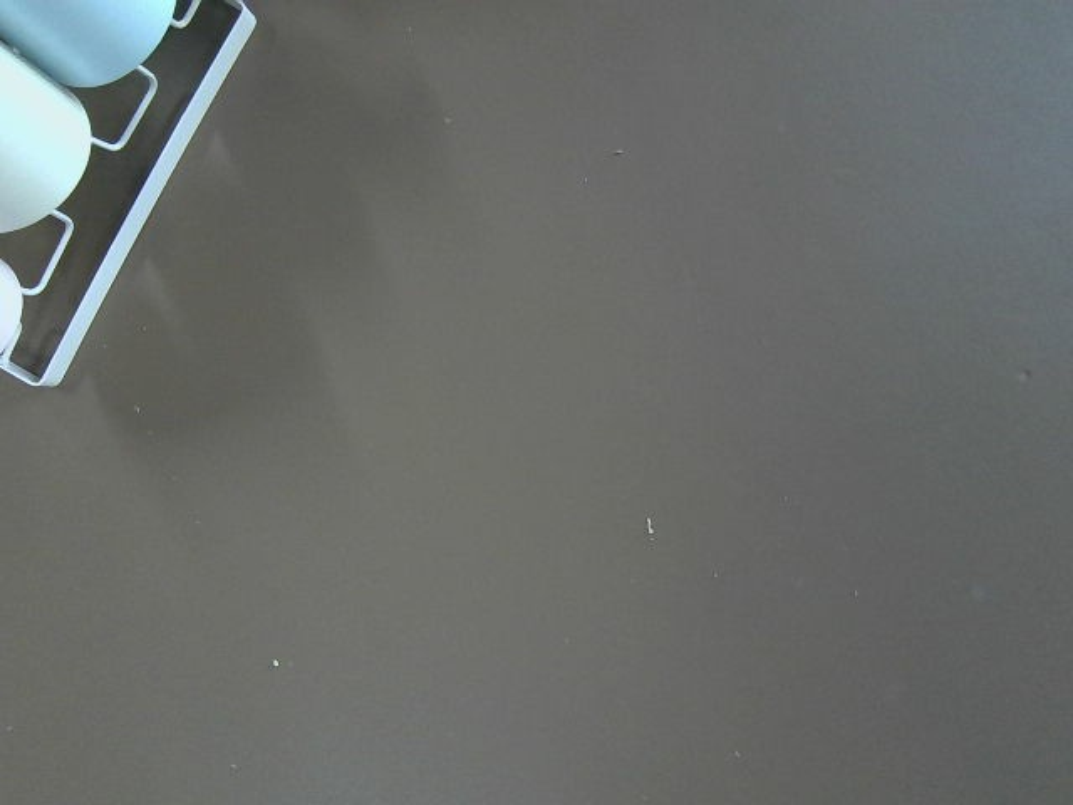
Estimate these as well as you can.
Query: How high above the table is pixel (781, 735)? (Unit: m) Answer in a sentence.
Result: Its height is 0.000 meters.
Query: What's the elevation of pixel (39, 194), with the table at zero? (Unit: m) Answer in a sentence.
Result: Its height is 0.091 meters.
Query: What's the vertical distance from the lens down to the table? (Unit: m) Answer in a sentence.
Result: The camera is at 0.397 meters.
